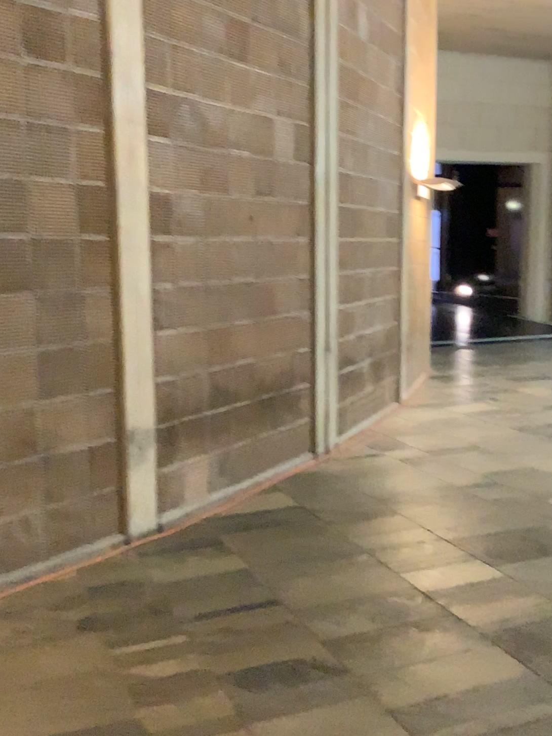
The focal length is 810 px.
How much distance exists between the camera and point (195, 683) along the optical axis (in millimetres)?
2835

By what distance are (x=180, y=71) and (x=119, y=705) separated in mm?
3142

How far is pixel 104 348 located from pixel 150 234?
655 millimetres

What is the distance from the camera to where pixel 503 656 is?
2.98 metres

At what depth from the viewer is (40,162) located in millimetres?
3601

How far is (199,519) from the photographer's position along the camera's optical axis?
15.0ft

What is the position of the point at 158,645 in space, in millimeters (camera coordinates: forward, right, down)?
(3106, -450, 1056)

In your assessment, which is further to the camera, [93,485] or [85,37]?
[93,485]

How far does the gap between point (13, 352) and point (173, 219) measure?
1.21 meters

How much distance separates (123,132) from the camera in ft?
12.9

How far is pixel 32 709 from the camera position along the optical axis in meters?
2.69

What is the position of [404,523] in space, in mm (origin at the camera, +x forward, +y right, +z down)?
(4417, 701, 846)

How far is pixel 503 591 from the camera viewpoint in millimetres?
3524

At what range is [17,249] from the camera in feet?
11.7

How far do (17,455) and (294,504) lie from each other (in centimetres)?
178

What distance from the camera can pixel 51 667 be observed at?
116 inches

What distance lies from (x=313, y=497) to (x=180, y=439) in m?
0.96

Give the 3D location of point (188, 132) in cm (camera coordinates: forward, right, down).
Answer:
(439, -48, -128)

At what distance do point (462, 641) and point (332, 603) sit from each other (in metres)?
0.59
